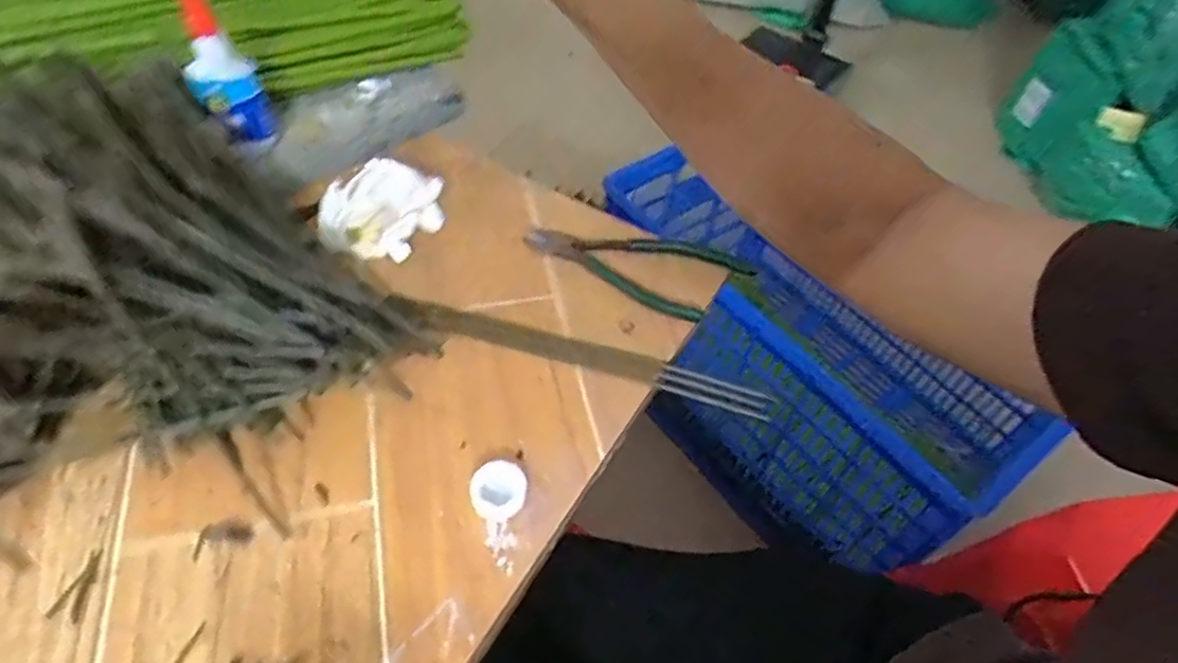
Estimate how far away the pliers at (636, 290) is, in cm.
56.9
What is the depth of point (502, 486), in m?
0.426
